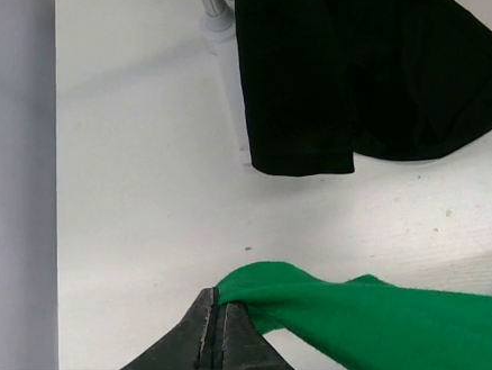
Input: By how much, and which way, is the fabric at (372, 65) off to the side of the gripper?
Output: Right: 14.0 centimetres.
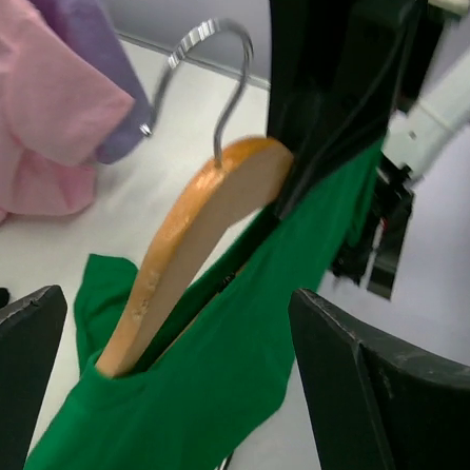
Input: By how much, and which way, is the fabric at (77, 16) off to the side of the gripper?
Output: Left: 11.0 centimetres.
